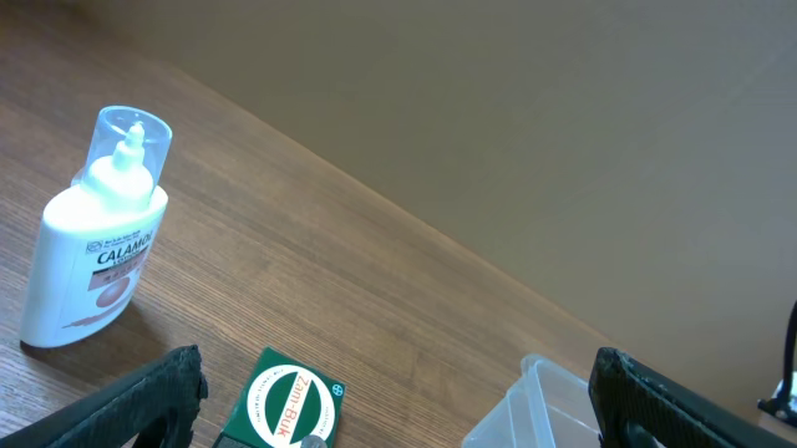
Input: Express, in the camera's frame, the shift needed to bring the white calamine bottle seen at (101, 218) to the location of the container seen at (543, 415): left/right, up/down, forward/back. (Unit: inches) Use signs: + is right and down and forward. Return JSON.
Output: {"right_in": 8.9, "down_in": 4.7, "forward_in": 2.3}
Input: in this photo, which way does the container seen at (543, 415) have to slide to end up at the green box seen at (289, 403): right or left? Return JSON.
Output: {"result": "left"}
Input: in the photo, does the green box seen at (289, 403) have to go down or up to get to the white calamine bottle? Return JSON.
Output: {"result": "up"}
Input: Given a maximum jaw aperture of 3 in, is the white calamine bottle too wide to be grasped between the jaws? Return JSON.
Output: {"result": false}
